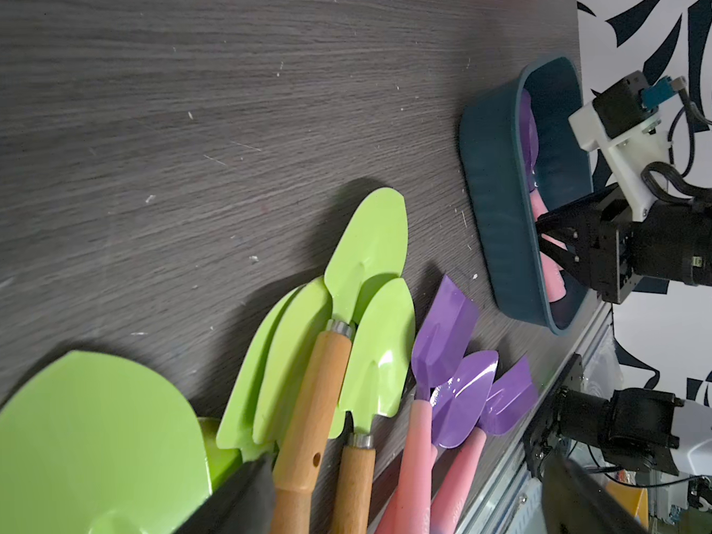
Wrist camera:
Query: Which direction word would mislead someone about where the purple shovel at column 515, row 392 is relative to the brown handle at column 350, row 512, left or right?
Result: left
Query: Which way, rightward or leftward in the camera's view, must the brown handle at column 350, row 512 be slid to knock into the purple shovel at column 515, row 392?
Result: rightward
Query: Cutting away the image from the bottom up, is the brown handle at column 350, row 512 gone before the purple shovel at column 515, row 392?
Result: yes
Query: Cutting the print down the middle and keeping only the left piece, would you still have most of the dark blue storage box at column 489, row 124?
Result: no
